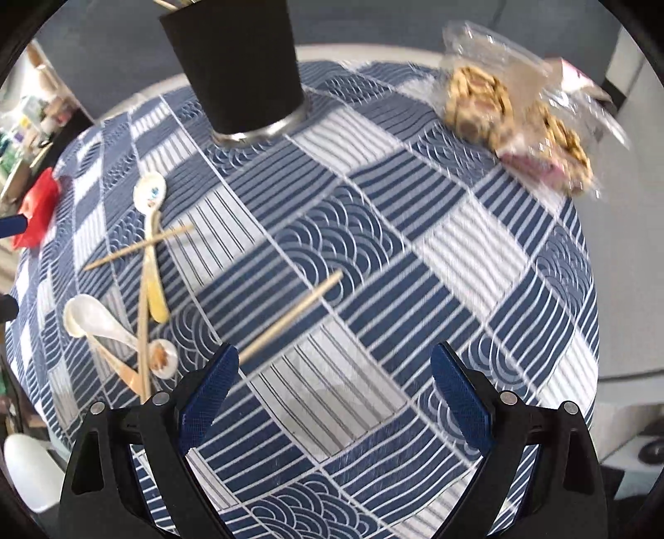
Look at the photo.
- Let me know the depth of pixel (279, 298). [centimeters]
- 16.7 cm
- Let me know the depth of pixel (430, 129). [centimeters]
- 20.7 cm
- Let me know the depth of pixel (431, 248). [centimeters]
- 16.9 cm
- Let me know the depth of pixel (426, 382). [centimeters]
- 14.2 cm
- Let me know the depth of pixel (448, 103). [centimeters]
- 18.0 cm
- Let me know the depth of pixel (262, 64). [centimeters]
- 14.8 cm
